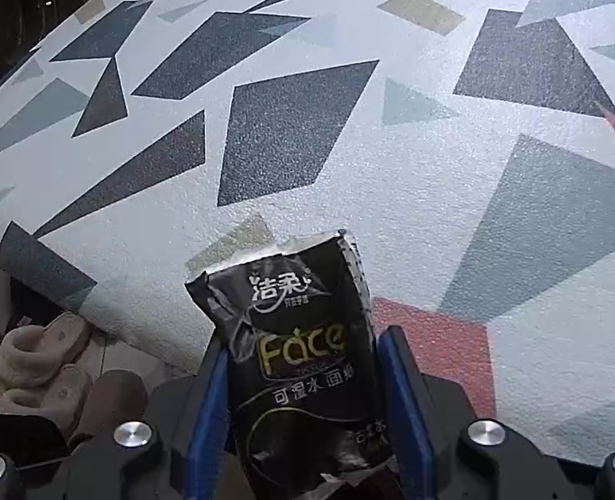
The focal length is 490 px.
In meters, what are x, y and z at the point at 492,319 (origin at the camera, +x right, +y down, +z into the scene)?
(0.084, 0.032, 0.211)

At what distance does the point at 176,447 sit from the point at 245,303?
48 mm

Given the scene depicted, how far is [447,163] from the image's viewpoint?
0.900 ft

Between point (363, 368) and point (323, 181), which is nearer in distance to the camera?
point (363, 368)

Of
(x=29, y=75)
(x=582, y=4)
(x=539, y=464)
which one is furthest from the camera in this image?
(x=29, y=75)

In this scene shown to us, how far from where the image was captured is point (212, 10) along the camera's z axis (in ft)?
1.56

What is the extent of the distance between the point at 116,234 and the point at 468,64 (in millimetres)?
274

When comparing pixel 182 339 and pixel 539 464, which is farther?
pixel 182 339

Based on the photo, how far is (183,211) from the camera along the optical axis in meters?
0.29

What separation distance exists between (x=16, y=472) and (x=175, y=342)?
179 millimetres

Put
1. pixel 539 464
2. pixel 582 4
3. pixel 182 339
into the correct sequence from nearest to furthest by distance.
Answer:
pixel 539 464, pixel 182 339, pixel 582 4

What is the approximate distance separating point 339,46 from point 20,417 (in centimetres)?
56.7

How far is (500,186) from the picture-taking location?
25.6 centimetres

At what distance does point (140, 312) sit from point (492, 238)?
0.629ft

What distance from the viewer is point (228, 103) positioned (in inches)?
13.95

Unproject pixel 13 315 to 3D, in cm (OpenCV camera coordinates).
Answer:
(-61.9, 14.5, 89.7)

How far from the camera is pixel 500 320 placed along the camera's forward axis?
0.689 feet

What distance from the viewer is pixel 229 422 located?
0.11 metres

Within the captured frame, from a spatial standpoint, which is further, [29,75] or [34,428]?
[34,428]

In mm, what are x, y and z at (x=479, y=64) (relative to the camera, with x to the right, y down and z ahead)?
(128, -136, 328)

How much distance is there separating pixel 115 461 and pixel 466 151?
25.9 cm

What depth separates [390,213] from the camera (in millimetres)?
261

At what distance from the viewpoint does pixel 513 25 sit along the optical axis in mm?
355
